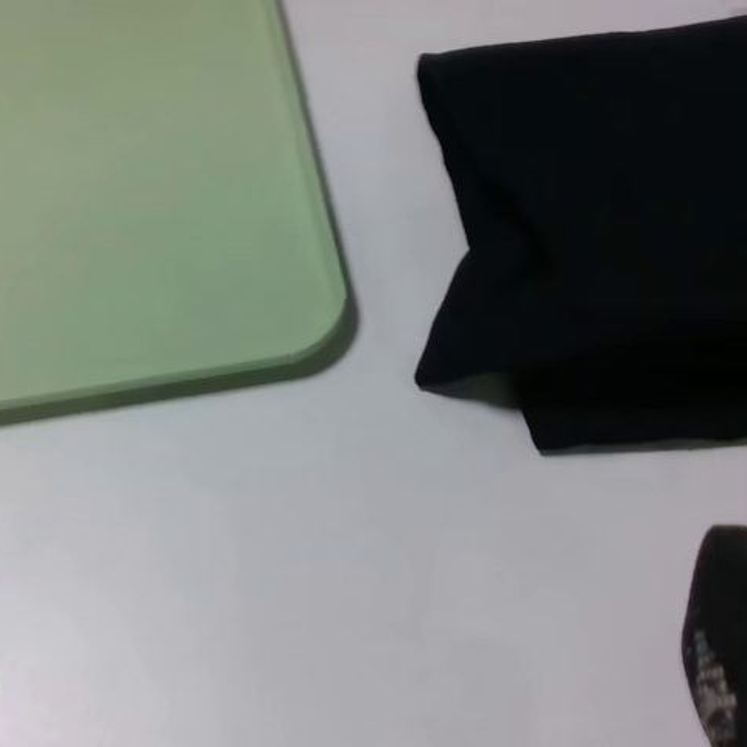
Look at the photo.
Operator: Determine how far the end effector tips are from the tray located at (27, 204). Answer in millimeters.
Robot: 369
